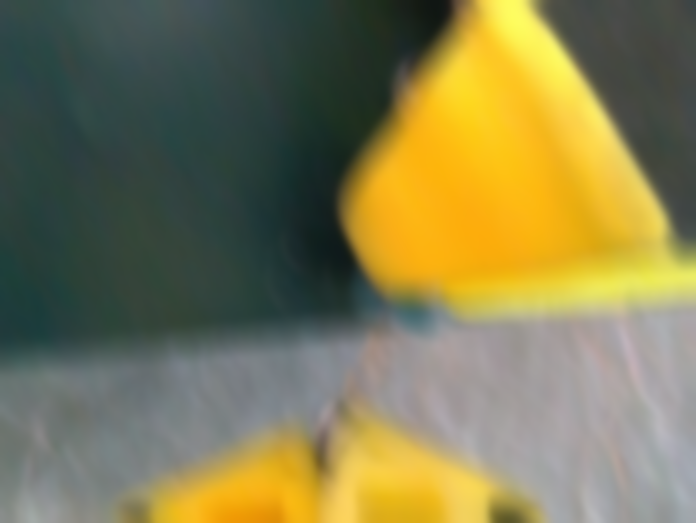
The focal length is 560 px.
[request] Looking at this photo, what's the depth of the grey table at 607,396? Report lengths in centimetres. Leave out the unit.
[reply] 26.6
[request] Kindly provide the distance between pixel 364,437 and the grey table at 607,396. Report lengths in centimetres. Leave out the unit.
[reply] 21.9
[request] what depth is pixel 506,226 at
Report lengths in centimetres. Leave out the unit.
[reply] 6.2
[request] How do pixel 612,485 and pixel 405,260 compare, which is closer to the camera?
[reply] pixel 405,260
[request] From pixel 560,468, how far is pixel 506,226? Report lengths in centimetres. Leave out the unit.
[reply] 20.0
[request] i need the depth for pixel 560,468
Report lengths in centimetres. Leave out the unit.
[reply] 22.9
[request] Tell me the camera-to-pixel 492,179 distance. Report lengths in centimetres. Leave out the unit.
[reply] 6.3
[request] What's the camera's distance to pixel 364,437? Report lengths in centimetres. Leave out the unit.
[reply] 8.5
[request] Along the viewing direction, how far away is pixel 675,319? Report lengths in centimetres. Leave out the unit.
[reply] 33.0
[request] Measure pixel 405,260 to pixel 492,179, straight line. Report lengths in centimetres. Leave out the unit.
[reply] 1.8
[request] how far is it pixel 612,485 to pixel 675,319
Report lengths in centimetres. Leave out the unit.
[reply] 13.5
